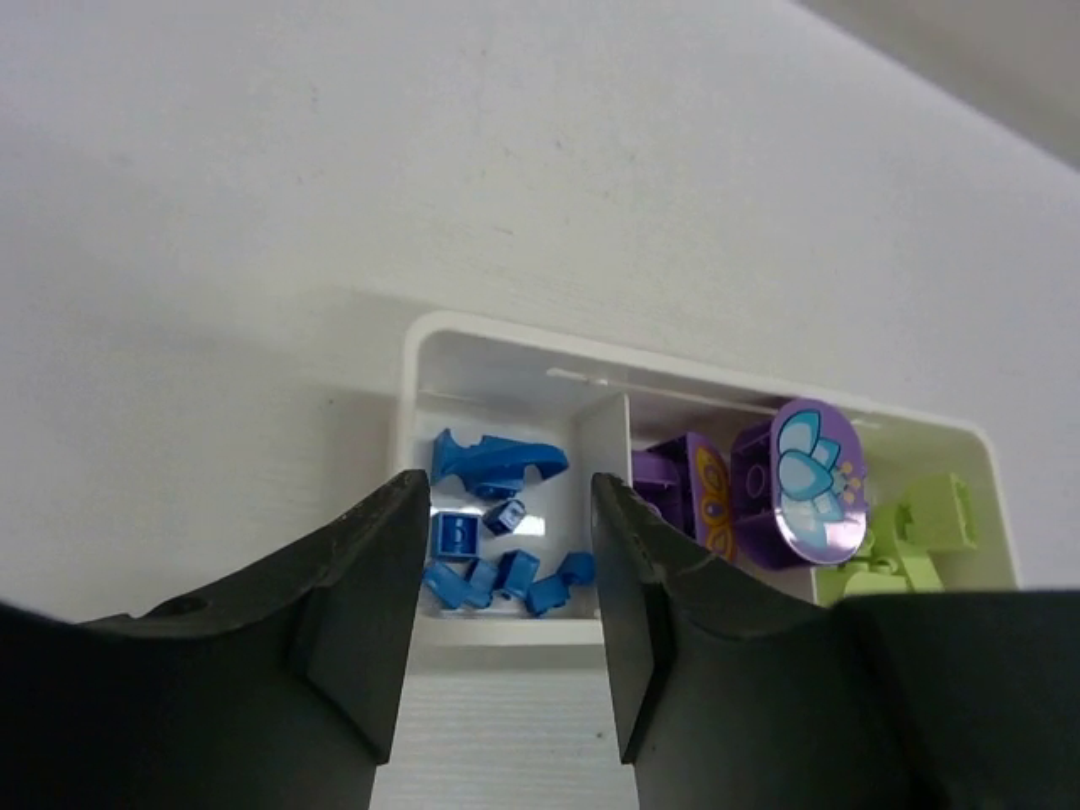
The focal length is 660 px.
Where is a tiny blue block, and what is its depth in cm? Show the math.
Location: (456, 530)
Edge pixels: (455, 513), (455, 559)
Apparent size = 559 - 513 = 46 px
True size: about 1.7 cm
Distance from the camera = focal length * true size / apparent size = 660 * 1.7 / 46 = 24.4 cm
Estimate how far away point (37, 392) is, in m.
0.206
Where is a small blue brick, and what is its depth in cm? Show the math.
Location: (518, 566)
Edge pixels: (508, 595), (523, 552)
Apparent size = sqrt((523 - 508)^2 + (595 - 552)^2) = 46 px
True size: about 1.6 cm
Distance from the camera = focal length * true size / apparent size = 660 * 1.6 / 46 = 23.0 cm
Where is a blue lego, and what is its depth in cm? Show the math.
Location: (490, 468)
Edge pixels: (494, 498), (503, 437)
Apparent size = sqrt((503 - 494)^2 + (498 - 437)^2) = 62 px
True size: about 2.3 cm
Distance from the camera = focal length * true size / apparent size = 660 * 2.3 / 62 = 24.5 cm
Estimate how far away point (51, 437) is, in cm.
20.4
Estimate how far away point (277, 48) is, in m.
0.280
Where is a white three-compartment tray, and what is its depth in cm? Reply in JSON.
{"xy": [478, 375], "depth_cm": 23.5}
